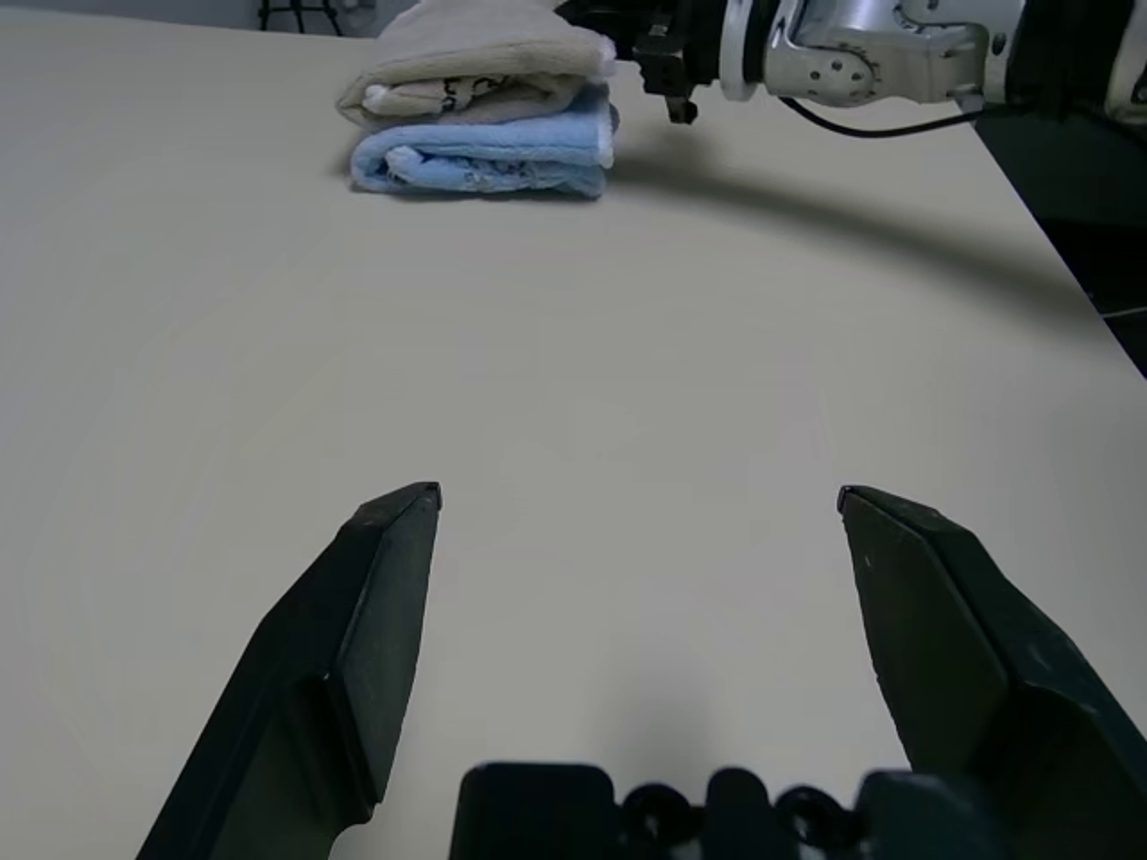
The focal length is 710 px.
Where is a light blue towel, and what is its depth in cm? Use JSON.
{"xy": [563, 151], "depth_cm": 40.7}
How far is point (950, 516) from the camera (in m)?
0.246
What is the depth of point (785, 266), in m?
0.382
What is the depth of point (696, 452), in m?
0.264
